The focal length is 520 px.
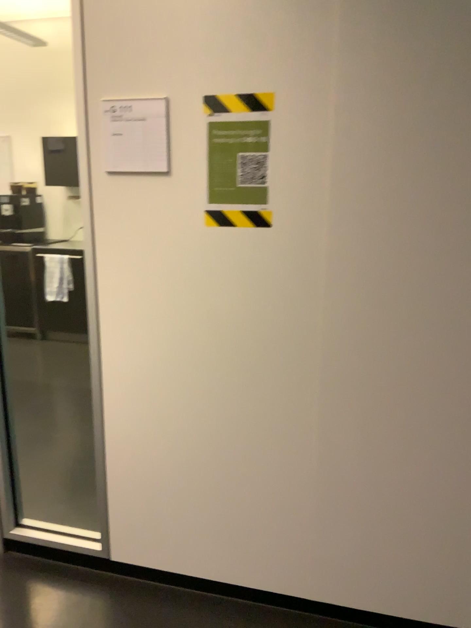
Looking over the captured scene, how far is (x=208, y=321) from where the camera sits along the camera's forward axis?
65.8 inches

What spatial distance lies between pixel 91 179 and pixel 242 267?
1.87 ft

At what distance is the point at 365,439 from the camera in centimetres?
162

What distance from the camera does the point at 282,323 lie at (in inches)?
63.3

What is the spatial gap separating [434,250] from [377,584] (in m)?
1.10

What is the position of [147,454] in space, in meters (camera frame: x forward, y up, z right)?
(1.84, -0.51, -0.31)

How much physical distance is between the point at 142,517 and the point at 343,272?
1152 mm

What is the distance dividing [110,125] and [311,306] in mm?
830

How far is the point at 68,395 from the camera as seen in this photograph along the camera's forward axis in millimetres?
3672

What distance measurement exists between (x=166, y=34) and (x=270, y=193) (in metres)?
0.54

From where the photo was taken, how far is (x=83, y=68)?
1604 millimetres

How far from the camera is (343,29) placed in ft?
4.54

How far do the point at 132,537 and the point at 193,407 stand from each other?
0.60 m

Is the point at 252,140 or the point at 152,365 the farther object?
the point at 152,365

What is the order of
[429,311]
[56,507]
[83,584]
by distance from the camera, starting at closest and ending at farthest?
[429,311] < [83,584] < [56,507]

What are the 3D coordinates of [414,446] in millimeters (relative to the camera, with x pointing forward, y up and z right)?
(1580, -420, 542)

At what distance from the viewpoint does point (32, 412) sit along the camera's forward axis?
2.26 metres

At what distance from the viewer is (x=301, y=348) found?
63.4 inches

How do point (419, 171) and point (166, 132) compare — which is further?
point (166, 132)

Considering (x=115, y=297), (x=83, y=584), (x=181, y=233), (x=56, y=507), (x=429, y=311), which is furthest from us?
(x=56, y=507)

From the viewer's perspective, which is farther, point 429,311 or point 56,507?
point 56,507

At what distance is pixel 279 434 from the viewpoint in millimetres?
1691

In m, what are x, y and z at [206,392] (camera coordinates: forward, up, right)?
(1.73, -0.28, -0.09)
